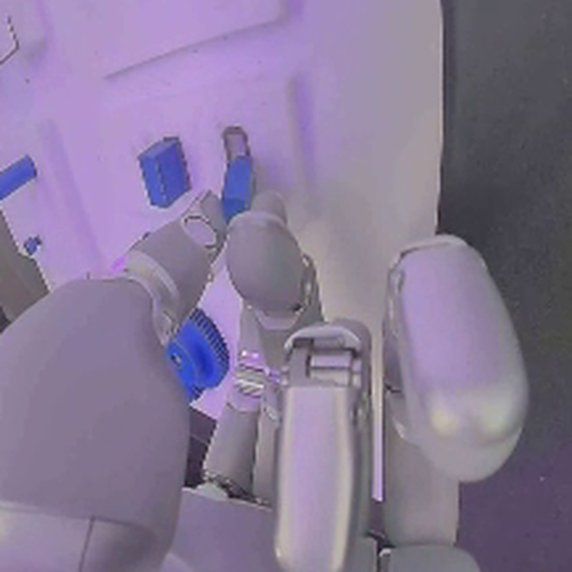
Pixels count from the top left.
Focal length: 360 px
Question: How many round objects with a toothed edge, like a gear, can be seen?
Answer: There is one.

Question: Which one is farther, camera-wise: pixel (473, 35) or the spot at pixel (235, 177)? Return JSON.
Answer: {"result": "spot at pixel (235, 177)"}

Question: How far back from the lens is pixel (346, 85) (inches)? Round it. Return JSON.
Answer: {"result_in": 5}

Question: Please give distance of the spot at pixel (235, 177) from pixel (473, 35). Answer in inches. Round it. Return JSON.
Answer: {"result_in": 4}

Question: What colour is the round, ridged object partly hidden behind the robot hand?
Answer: Blue

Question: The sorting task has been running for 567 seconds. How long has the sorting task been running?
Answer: It has been running for 567 seconds.

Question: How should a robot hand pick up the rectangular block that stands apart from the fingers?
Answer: Grip it gently by opposite sides

